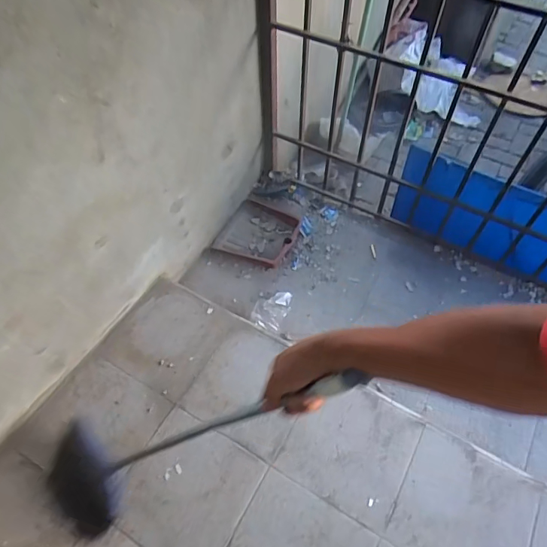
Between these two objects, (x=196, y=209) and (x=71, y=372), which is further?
(x=196, y=209)

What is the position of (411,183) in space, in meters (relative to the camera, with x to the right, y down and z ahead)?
(0.464, -0.304, 1.453)

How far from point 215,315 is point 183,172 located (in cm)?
43.8

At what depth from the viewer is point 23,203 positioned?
0.827 meters

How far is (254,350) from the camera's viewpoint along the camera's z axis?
123.5 centimetres

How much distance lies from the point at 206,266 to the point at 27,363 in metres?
0.654

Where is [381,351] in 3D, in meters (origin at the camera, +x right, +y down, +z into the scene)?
(0.107, 0.078, 0.427)

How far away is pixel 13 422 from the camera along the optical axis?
1090 mm

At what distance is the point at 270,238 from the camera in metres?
1.623

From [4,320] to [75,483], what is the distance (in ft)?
1.445

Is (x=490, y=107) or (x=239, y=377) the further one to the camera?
(x=490, y=107)

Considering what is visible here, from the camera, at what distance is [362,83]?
7.242 feet

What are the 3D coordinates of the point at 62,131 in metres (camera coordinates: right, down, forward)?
(-0.407, -0.275, 0.832)

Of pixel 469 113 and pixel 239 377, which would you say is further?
pixel 469 113

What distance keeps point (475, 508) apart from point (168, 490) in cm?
74.3

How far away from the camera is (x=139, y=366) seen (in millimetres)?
1218

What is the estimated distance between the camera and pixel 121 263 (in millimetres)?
1198

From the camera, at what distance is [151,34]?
91.2 centimetres

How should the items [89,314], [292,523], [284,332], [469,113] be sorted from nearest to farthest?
1. [292,523]
2. [89,314]
3. [284,332]
4. [469,113]

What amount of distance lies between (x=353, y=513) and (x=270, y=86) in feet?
4.153

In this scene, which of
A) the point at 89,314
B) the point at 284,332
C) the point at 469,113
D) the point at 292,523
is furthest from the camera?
the point at 469,113

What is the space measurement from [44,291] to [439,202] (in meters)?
1.179

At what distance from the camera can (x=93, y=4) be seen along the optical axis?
77.5 cm
